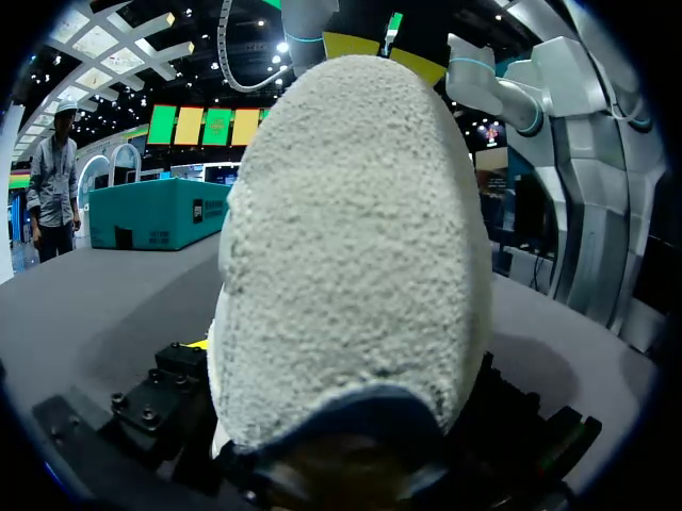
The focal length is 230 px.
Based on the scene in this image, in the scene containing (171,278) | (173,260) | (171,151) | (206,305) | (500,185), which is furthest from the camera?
(171,151)

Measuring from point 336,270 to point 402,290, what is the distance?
0.02m

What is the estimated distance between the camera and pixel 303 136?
0.06 metres

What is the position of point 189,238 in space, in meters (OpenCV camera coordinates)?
(-0.303, -0.031, 0.412)

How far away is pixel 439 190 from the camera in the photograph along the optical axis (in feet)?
0.17

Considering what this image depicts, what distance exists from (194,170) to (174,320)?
5268mm

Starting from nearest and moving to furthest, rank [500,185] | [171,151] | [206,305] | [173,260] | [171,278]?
[206,305] → [171,278] → [173,260] → [500,185] → [171,151]

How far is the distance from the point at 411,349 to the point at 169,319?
19.3cm

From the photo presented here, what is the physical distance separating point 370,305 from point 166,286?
0.26m

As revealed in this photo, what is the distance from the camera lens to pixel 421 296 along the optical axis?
0.161 feet

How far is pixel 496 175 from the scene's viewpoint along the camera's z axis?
10.869 feet

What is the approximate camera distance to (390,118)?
0.06 meters

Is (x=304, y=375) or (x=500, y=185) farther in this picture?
(x=500, y=185)

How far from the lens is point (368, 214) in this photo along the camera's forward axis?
51 millimetres

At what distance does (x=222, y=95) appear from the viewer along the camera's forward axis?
3.96m

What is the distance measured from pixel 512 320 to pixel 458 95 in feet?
1.54

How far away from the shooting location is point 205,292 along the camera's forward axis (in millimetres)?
218

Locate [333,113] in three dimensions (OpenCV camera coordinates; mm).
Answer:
(0, -40, 56)

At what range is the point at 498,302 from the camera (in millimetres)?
226

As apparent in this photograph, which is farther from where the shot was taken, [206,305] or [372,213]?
[206,305]

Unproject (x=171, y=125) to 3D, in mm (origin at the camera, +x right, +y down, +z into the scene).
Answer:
(-3788, -3031, 3652)

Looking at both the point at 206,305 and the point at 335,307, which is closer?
the point at 335,307

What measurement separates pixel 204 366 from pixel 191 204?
1.484ft
